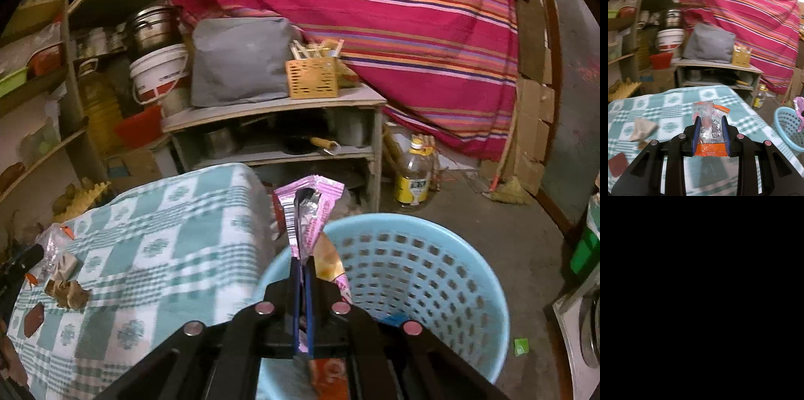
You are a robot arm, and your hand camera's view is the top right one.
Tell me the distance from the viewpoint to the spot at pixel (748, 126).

27.1 centimetres

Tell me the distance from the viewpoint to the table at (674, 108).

34.1 centimetres

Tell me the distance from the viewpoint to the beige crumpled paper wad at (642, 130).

20.7 centimetres

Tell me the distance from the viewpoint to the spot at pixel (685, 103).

37.4 centimetres

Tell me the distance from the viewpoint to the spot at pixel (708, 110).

13.2 centimetres

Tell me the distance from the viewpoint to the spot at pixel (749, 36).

83.0 centimetres

